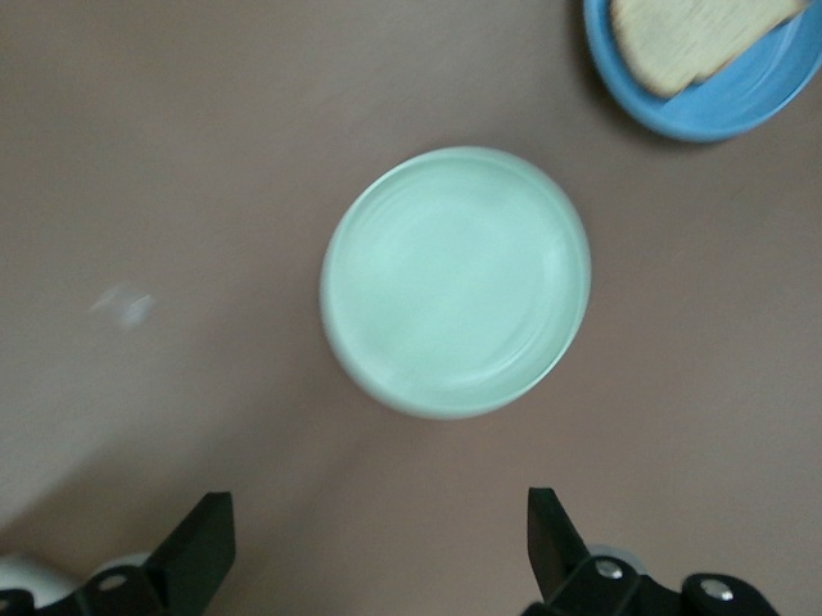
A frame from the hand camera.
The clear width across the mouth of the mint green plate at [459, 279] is 191 mm.
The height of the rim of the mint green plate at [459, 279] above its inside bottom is 12 mm.
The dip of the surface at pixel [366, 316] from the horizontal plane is 11°.
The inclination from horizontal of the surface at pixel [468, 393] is 23°.
